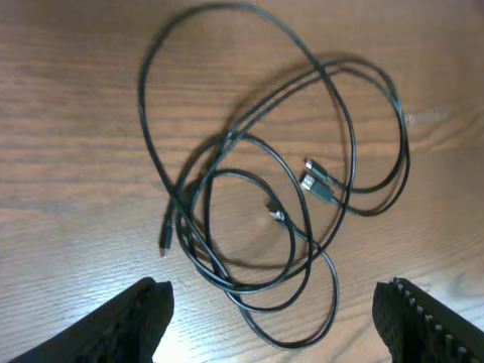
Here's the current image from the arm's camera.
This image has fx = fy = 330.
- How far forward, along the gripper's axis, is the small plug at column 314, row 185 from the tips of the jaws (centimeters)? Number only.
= 23.5
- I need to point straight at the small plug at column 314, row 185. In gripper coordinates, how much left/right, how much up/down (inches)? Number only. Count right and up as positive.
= [+1.6, -3.2]
